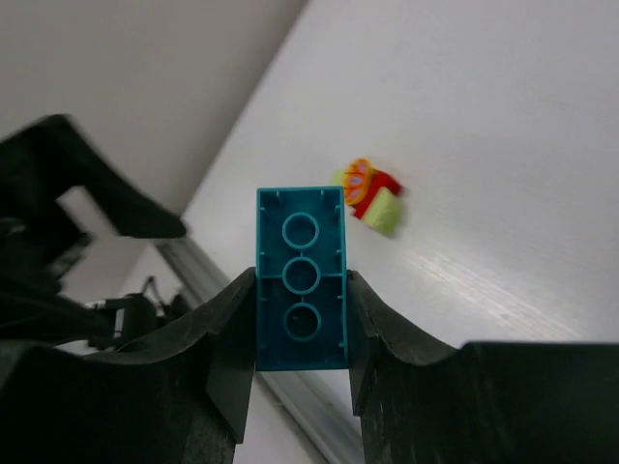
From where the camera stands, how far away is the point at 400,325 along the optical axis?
0.295 ft

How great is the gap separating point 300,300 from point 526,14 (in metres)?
0.458

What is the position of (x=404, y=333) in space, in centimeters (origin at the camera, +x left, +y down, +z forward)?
(-1.9, 2.3, 8.5)

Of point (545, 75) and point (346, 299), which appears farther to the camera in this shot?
point (545, 75)

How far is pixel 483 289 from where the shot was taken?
1.163 feet

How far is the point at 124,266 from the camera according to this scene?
79.9cm

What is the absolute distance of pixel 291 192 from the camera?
0.458 feet

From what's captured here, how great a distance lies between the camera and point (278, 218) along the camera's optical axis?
14.0 cm

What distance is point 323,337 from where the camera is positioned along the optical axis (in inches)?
5.10

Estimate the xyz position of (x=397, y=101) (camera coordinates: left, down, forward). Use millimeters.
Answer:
(-104, -167, 494)

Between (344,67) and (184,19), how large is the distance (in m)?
0.343

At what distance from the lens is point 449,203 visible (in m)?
0.403

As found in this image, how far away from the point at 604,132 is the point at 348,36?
40.3 centimetres

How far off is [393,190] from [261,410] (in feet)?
1.019

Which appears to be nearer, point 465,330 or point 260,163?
point 465,330

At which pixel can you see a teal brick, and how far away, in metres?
(301, 275), 0.134 metres

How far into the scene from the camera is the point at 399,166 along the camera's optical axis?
1.501ft

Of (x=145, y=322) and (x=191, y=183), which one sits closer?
(x=145, y=322)
